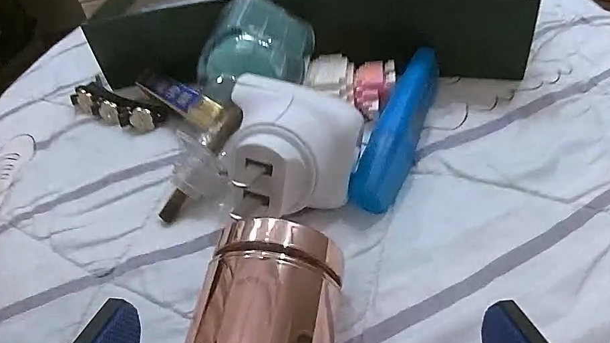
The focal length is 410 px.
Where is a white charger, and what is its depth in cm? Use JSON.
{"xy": [291, 156], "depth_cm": 14.2}
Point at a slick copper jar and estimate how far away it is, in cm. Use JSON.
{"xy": [262, 329], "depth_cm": 10.9}
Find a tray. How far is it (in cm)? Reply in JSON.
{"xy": [158, 21], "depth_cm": 22.0}
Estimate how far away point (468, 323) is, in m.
0.134
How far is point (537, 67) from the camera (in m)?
0.226
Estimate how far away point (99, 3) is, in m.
1.101
